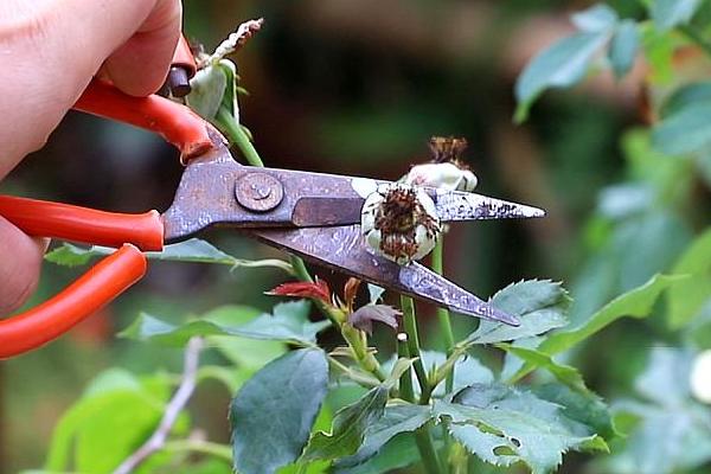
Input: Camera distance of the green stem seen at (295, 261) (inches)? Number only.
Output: 21.5
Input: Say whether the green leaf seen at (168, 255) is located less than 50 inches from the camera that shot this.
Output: yes
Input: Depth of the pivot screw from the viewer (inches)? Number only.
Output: 21.1
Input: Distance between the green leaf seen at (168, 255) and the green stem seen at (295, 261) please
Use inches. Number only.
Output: 1.6
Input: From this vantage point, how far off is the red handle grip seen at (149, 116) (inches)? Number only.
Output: 21.1
